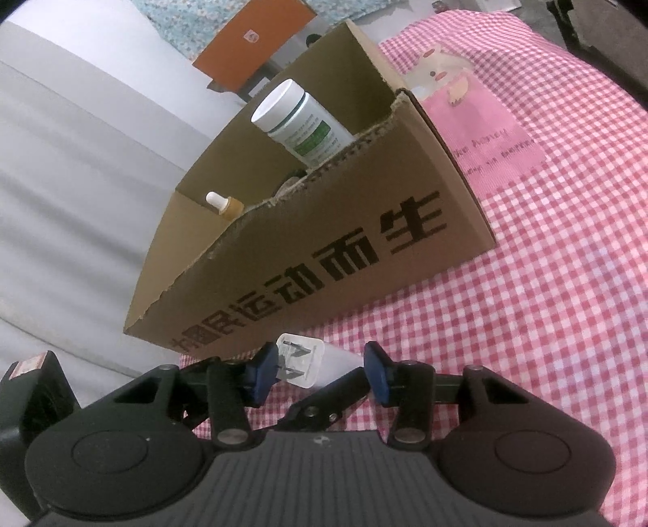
the surface at x=295, y=362 observed depth ... 5.4 inches.
the surface at x=537, y=391 camera distance ... 4.2 inches.
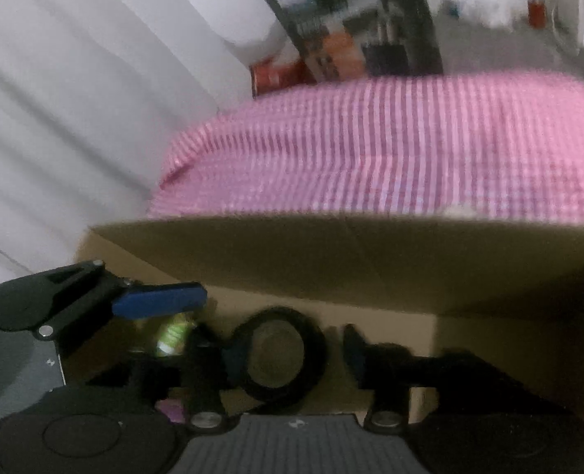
the surface at x=367, y=203 observed depth ... 8.7 inches.
the surface at x=328, y=100 camera distance ... 10.7 inches.
